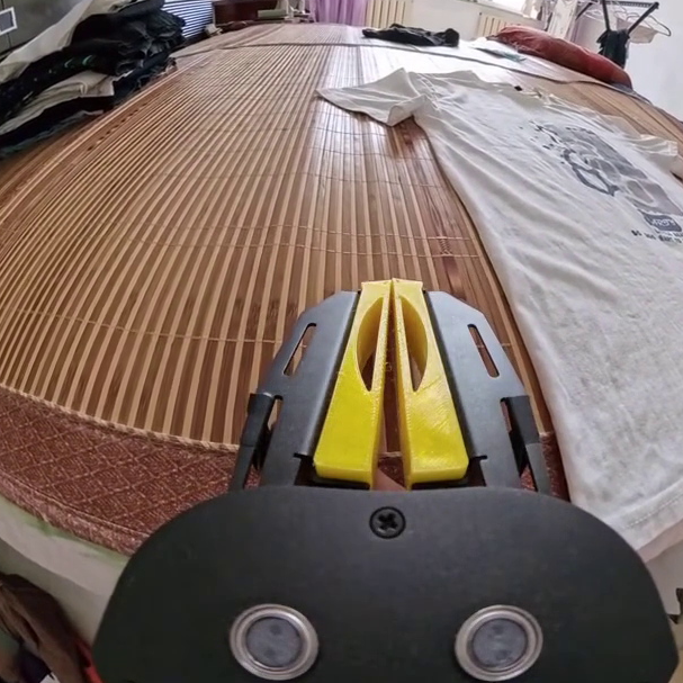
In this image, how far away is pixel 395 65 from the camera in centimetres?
58.4

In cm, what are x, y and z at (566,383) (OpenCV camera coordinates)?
(14.2, 3.3, 17.3)

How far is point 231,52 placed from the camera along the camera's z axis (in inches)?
26.67

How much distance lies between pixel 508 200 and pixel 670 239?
10.70 inches

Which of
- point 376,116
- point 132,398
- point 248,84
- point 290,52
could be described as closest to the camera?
point 132,398

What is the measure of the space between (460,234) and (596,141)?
1.803ft

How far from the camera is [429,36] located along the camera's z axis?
0.94 m

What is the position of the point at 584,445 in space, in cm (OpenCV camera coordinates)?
(14.0, 6.9, 15.2)

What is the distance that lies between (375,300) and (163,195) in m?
0.28

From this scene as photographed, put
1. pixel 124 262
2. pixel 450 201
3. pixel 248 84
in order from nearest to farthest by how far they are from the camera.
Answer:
pixel 124 262 → pixel 450 201 → pixel 248 84

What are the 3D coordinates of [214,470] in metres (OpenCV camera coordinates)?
(-0.063, 0.065, 0.148)

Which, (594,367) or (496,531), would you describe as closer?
(496,531)

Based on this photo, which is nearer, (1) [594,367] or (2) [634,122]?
(1) [594,367]

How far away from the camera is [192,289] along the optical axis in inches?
8.28

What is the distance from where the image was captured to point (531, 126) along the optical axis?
0.42m

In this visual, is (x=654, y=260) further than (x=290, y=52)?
No

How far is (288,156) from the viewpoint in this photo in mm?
313

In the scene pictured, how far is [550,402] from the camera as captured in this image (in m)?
0.17

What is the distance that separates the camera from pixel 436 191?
28.9 cm

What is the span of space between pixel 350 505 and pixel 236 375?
0.14m

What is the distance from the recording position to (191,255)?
22.8 cm

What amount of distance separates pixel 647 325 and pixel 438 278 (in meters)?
0.20

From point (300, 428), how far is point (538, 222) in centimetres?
30.6
